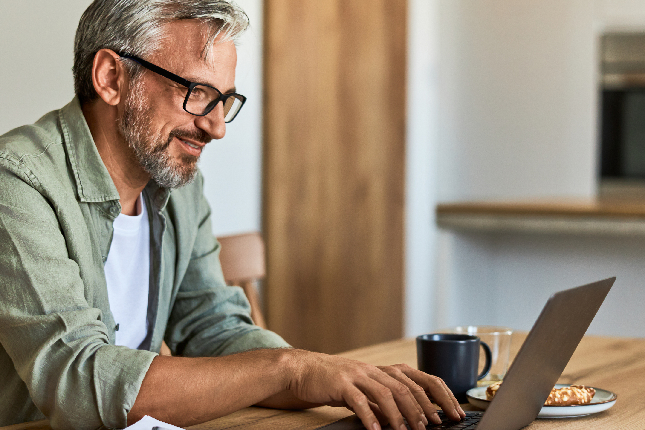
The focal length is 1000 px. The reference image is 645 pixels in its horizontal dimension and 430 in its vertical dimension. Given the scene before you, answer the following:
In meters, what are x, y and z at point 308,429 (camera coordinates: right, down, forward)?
(-0.02, 0.24, 1.10)

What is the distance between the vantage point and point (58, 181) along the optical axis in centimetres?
126

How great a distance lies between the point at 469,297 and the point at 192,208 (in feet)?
7.60

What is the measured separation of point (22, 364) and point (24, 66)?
5.02ft

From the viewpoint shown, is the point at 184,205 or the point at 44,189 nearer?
the point at 44,189

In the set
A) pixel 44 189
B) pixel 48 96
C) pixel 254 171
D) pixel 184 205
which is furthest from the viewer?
pixel 254 171

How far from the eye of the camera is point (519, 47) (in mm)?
3789

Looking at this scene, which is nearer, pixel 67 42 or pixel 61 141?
pixel 61 141

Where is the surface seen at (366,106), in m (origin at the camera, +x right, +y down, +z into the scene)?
(0.16, -0.39, 3.58)

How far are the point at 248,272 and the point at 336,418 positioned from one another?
0.81m

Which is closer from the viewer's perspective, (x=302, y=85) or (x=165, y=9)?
(x=165, y=9)

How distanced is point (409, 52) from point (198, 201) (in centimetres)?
209

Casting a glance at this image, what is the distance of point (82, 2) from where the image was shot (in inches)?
105

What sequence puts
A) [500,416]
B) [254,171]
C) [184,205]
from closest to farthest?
1. [500,416]
2. [184,205]
3. [254,171]

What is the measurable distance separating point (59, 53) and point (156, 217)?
4.11 ft

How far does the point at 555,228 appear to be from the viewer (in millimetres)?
3291

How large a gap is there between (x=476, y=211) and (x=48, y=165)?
241 centimetres

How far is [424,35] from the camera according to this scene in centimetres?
372

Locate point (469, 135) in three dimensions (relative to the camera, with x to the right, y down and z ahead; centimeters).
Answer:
(56, -31, 385)

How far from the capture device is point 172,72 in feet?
4.47

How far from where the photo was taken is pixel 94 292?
51.3 inches

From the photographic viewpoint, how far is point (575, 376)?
1.42 m

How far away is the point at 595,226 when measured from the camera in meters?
3.20
